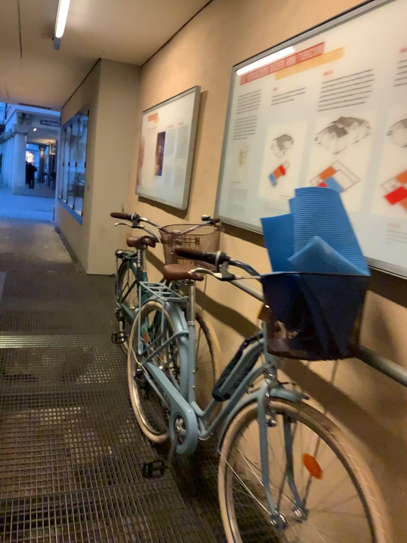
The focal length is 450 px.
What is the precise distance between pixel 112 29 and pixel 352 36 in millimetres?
3079

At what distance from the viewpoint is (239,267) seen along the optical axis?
2.38 m

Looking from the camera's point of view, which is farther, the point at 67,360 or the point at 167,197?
the point at 167,197

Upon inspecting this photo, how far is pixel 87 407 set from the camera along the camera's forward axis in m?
2.64

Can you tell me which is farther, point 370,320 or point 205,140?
point 205,140

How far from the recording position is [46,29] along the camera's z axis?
4316 mm

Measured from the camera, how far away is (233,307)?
8.03ft

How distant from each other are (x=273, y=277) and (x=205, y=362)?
4.19 feet

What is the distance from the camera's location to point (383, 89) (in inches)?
57.7

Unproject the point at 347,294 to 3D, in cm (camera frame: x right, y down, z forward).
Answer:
(41, 8, 129)

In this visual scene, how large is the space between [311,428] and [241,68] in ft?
6.67

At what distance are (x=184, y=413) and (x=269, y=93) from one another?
61.3 inches

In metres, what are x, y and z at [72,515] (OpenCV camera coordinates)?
(-0.52, 0.99, 1.78)

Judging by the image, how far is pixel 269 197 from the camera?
218 cm

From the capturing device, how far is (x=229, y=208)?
2656 mm

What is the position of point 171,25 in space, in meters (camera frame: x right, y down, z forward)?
(-0.27, -2.08, 3.89)

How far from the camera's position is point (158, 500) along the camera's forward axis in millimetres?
1906

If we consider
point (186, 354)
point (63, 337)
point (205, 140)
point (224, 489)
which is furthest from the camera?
point (63, 337)

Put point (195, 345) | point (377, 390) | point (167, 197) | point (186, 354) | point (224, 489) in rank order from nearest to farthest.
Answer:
point (377, 390) < point (224, 489) < point (186, 354) < point (195, 345) < point (167, 197)

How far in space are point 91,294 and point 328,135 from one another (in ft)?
12.1

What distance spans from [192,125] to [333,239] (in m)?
2.30

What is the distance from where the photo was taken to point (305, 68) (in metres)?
1.92

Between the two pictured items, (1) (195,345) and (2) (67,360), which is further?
(2) (67,360)
